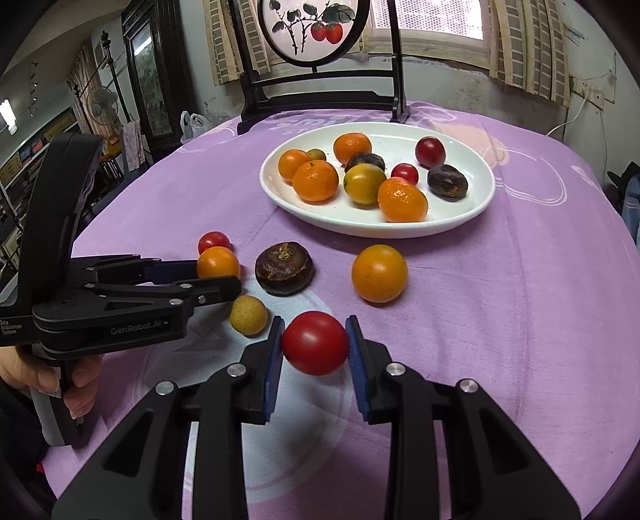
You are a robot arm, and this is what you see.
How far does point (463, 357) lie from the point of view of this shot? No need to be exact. 12 cm
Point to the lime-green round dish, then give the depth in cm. Not found
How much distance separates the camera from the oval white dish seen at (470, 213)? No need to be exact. 16 cm
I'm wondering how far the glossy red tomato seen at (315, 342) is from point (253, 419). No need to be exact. 4 cm
